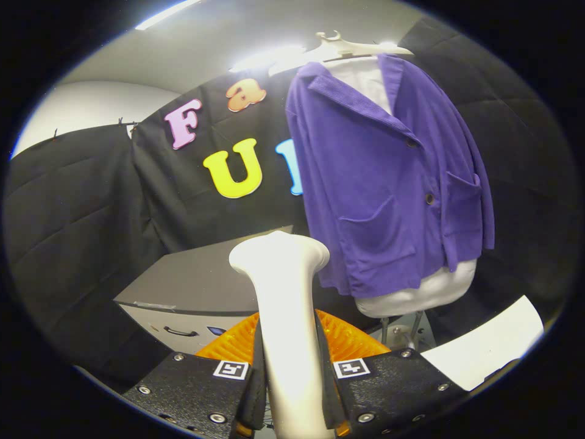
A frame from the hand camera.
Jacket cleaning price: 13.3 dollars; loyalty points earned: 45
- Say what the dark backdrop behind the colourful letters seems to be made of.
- It seems to be made of black fabric.
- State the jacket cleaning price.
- The jacket cleaning price is 13.3 dollars.
- The purple jacket at (382,183): more than 69 centimetres from the lens or not?
- no
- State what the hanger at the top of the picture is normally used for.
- It is normally used for hanging up clothes.
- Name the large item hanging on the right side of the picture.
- A purple jacket.
- Would you say the spot at pixel (135,257) or the spot at (199,286) is farther from the camera?
- the spot at pixel (135,257)
